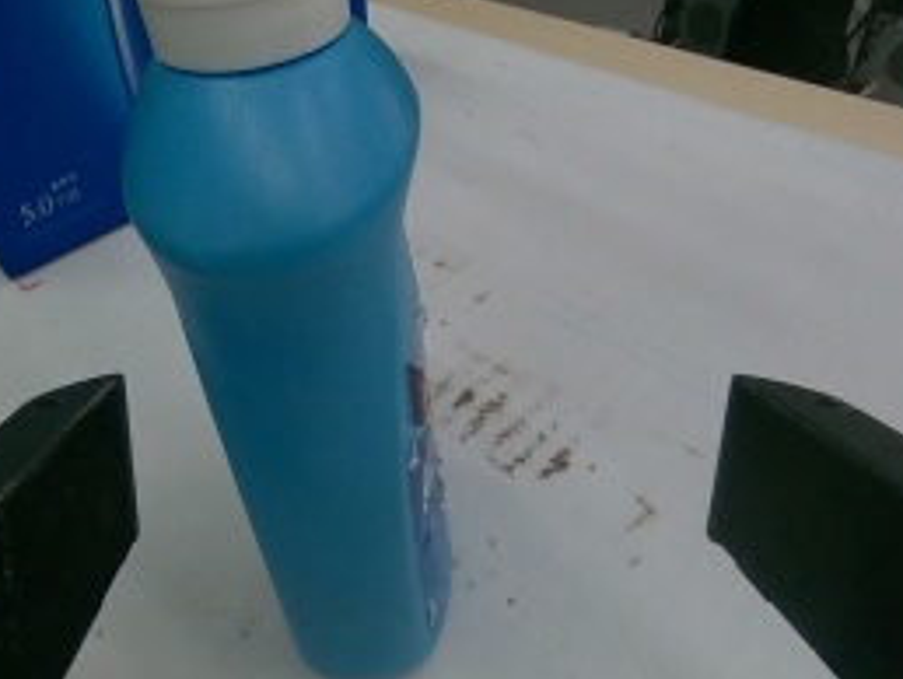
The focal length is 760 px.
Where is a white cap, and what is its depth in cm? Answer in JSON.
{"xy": [243, 12], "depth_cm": 10.9}
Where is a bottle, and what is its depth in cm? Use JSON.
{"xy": [274, 134], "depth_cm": 11.7}
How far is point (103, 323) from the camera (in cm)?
35.4
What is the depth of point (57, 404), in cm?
8.9
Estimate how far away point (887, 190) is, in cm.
35.6
